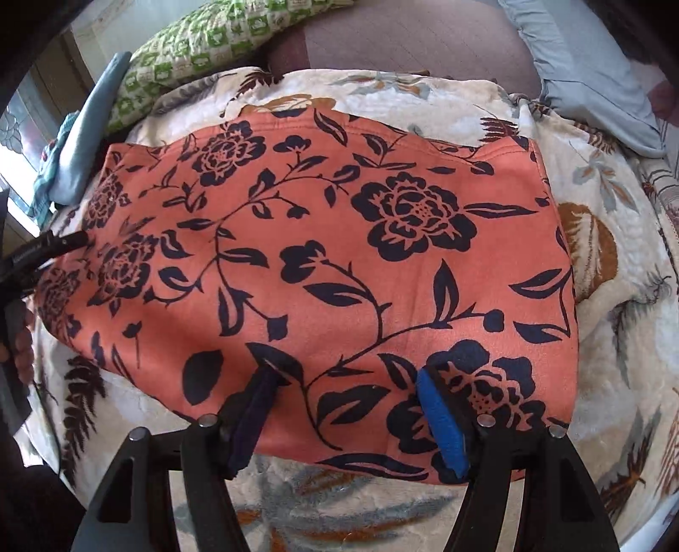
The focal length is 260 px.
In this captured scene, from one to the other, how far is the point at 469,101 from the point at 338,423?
1.361 ft

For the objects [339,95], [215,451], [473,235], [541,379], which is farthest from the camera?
[339,95]

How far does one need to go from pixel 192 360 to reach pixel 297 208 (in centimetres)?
10.8

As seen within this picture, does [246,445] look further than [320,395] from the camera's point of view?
No

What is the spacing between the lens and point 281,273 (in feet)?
0.442

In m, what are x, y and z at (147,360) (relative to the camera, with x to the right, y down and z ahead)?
(-0.103, 0.032, 0.104)

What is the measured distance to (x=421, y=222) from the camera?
14.8cm

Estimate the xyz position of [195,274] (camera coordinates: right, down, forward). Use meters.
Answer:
(-0.087, -0.014, 0.134)

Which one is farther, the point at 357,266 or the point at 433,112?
the point at 433,112

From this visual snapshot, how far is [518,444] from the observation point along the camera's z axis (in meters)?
0.063

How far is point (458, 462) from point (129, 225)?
26.9cm

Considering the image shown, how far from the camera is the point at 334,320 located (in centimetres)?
12.3

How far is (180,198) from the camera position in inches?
6.80

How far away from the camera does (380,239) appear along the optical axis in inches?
5.65

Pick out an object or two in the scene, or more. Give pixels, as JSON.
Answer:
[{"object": "leaf-patterned blanket", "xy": [615, 340]}]

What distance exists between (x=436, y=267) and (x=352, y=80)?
36.4 cm

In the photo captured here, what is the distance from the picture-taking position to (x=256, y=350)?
11.9cm

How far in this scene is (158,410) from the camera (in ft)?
0.409
